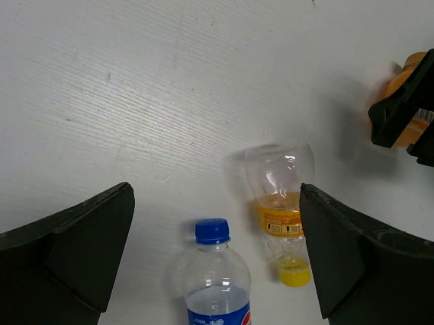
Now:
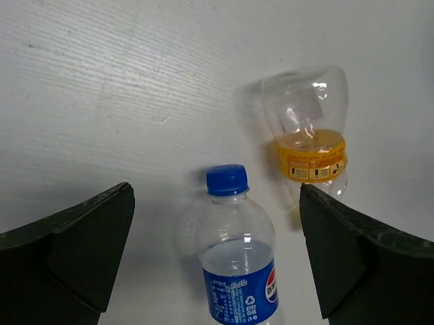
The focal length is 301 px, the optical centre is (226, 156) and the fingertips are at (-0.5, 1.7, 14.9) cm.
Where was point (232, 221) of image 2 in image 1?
[216, 268]
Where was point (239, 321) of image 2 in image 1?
out of view
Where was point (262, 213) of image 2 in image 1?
[240, 262]
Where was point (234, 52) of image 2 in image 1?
[225, 127]
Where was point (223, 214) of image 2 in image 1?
[208, 261]
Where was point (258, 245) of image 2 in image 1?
[236, 289]
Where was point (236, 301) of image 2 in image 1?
out of view
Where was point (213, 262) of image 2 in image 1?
[196, 302]
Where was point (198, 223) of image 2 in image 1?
[186, 268]
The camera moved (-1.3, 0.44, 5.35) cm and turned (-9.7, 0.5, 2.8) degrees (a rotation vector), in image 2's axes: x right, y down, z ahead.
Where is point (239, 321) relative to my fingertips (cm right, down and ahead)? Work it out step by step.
Match in image 1: out of view, so can't triangulate
Depth by eye ≈ 21.2 cm
Right of the camera ≈ 1.0 cm
Down from the camera ≈ 11.8 cm
Offset = (right, down, depth) − fingertips = (1.0, 11.8, 21.2) − (-0.5, 1.7, 14.9) = (1.5, 10.1, 6.3) cm
Would closing now pinch that exact spot? no
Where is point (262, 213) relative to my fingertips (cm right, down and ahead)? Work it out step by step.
Match in image 1: (240, 262)
Lens distortion: small
With the camera's turn undone = (240, 262) rotated by (9.7, -0.5, -2.8) degrees = (241, 207)
Parallax in x = 241 − 262 = -21 px
Pixels from centre = 241 − 226 = 15 px
Depth = (focal length × move right − pixels from centre × move ahead) / parallax = (301 × (-1.3) − 15 × 5.35) / (-21) = (-391.3 − 80.25) / (-21) = -471.55 / (-21) = 22.5 cm
Right of the camera = (x − centre x) × depth / focal length = (262 − 226) × 22.5 / 301 = 2.7 cm
Down from the camera = (y − centre y) × depth / focal length = (213 − 156) × 22.5 / 301 = 4.3 cm
Offset = (right, down, depth) − fingertips = (2.7, 4.3, 22.5) − (-0.5, 1.7, 14.9) = (3.2, 2.6, 7.6) cm
Would closing now pinch that exact spot? no
